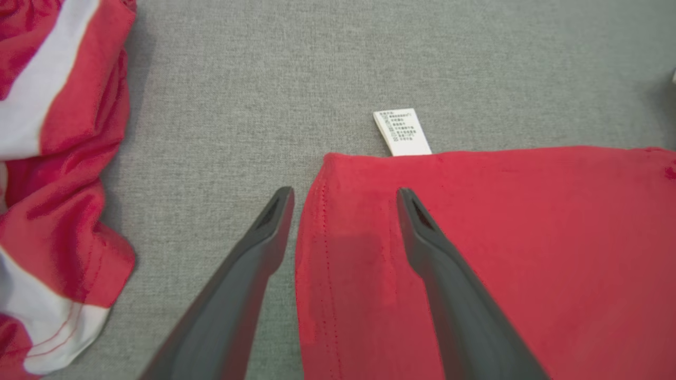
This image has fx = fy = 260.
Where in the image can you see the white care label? (402, 132)
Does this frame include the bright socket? No.
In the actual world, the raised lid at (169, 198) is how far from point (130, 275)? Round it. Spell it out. No raised lid in view.
